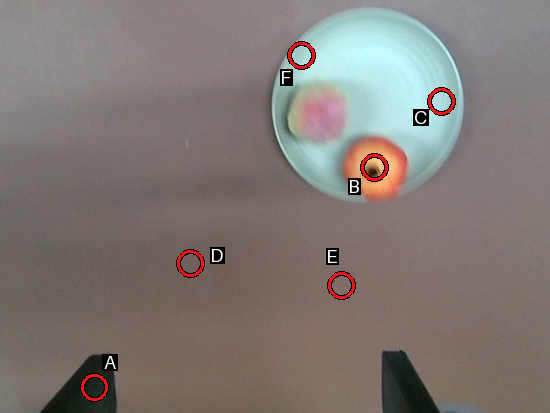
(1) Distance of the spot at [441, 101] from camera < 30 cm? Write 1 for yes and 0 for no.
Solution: 0
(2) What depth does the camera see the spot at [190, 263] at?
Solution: It's roughly 67.3 cm from the lens.
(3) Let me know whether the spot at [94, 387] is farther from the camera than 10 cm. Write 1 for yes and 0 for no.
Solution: 1
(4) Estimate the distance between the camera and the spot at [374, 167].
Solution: It's roughly 55.0 cm from the lens.
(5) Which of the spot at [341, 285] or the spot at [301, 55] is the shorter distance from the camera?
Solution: The nearer one is the spot at [301, 55].
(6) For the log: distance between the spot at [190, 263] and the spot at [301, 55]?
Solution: 33.4 cm or so.
